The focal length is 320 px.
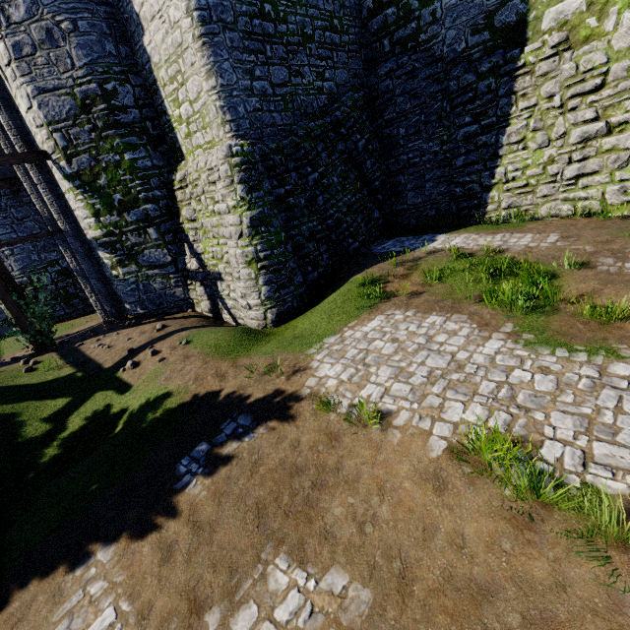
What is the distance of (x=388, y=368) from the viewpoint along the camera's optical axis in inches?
246

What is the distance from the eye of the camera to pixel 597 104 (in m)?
9.67

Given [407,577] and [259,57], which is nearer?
[407,577]

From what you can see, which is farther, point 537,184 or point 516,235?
point 537,184

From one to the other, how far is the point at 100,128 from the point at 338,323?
36.5 ft

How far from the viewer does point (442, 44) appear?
470 inches

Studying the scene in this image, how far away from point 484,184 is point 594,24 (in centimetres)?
489

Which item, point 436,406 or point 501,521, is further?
point 436,406

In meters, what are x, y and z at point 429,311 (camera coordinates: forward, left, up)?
(7.91, -2.88, 0.09)

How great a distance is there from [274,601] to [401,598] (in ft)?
4.83

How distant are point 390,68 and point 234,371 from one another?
13.8m

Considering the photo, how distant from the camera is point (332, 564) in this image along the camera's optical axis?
3.87 meters

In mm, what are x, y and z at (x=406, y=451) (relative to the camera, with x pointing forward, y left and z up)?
(4664, -1348, -2019)

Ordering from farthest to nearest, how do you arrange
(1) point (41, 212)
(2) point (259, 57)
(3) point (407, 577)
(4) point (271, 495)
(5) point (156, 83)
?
(1) point (41, 212), (5) point (156, 83), (2) point (259, 57), (4) point (271, 495), (3) point (407, 577)

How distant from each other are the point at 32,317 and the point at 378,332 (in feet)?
43.3

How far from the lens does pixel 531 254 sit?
28.7ft

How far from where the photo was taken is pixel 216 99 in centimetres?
966

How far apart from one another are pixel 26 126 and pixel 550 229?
63.7 feet

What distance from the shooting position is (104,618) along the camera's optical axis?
13.1 ft

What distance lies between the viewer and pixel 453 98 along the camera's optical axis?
12219mm

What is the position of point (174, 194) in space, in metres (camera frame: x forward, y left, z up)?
(12.50, 5.57, 4.79)

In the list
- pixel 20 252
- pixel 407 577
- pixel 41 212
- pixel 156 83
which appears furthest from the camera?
pixel 20 252

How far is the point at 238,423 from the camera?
632 cm
